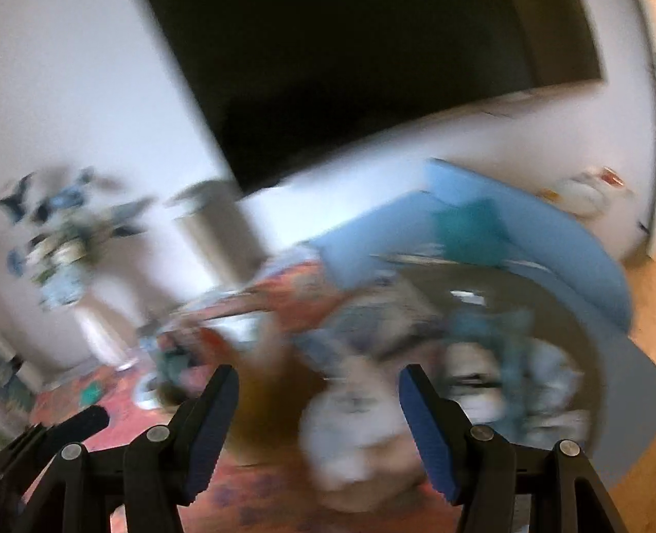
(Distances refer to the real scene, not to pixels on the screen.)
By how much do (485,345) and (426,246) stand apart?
0.27m

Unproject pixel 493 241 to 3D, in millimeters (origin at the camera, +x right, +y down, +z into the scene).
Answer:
(232, -39, 402)

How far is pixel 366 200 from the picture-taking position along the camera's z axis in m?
0.61

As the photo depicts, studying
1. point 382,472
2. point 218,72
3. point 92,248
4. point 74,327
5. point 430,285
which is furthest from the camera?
point 74,327

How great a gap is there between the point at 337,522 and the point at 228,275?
1.434 ft

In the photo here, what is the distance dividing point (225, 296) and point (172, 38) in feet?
1.43

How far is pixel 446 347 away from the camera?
23.4 centimetres

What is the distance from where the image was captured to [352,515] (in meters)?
0.20

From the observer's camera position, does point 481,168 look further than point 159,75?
Yes

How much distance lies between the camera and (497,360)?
0.20 meters

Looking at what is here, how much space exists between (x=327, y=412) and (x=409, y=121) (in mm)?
433

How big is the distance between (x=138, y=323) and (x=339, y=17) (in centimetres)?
68.4

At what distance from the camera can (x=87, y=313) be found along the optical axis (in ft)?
1.41

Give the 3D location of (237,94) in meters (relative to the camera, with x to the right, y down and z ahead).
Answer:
(-0.119, -0.237, 0.375)

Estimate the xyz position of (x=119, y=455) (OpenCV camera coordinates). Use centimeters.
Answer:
(-5.5, 4.9, 5.9)

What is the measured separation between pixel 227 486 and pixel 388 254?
1.268 ft

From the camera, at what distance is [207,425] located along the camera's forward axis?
75 millimetres

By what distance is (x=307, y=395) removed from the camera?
0.868 feet

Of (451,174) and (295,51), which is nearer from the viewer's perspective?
(295,51)

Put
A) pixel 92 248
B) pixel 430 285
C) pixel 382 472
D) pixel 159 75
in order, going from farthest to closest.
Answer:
pixel 92 248
pixel 159 75
pixel 430 285
pixel 382 472

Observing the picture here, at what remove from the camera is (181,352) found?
23.8 cm

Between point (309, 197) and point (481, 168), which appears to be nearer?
point (309, 197)

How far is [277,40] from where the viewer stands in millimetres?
350
